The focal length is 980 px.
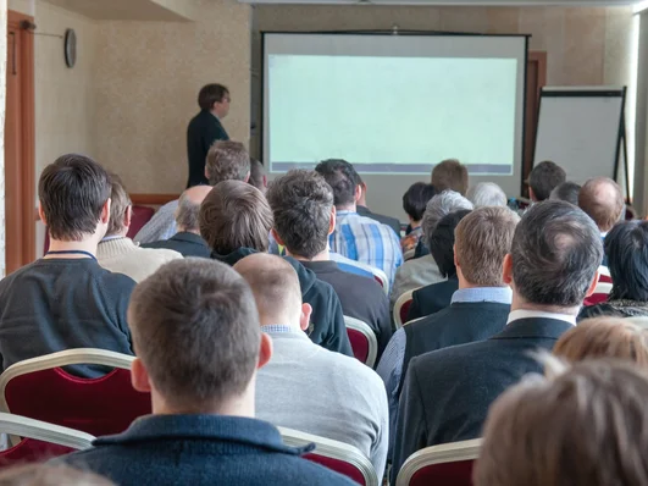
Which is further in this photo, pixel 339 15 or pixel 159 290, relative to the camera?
pixel 339 15

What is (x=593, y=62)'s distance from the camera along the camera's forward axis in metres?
10.8

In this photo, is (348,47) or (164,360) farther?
(348,47)

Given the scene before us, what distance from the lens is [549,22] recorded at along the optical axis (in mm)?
10786

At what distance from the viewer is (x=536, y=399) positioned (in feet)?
2.51

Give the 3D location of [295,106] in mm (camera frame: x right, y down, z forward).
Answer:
(-299, -1451, 10499)

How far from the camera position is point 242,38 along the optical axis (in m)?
10.1

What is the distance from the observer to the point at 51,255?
269 centimetres

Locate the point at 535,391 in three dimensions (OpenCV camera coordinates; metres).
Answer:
(0.17, 0.12, 0.78)

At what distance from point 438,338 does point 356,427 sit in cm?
60

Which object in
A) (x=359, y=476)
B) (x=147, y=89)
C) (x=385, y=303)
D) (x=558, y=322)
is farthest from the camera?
(x=147, y=89)

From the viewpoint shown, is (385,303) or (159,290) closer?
(159,290)

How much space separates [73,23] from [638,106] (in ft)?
19.1

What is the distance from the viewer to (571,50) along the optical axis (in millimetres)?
10818

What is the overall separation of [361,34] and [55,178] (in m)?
7.88

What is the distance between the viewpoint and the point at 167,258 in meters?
3.32

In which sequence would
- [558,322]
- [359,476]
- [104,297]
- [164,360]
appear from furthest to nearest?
[104,297], [558,322], [359,476], [164,360]

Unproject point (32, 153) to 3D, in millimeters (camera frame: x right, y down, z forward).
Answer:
(-2370, -729, 7996)

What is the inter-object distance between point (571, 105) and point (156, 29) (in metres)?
4.43

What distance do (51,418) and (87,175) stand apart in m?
0.96

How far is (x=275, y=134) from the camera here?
10.5m

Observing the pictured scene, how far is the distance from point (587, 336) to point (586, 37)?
397 inches

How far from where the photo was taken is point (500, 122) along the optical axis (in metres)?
10.5
